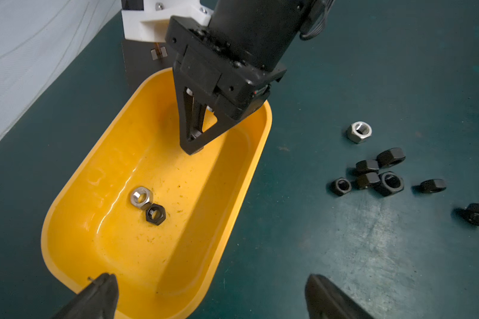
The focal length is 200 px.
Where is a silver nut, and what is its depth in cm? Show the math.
Location: (359, 131)
Edge pixels: (351, 140), (367, 123)
Span in pixels = sqrt((367 - 351)**2 + (140 - 123)**2) = 23 px
True span ~ 3.0 cm
Depth = focal length * true span / span in pixels = 200 * 3.0 / 23 = 26.1 cm
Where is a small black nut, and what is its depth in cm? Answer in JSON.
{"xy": [369, 179], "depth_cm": 22.3}
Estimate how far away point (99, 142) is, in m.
0.215
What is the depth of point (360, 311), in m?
0.069
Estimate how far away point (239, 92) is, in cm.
12.0
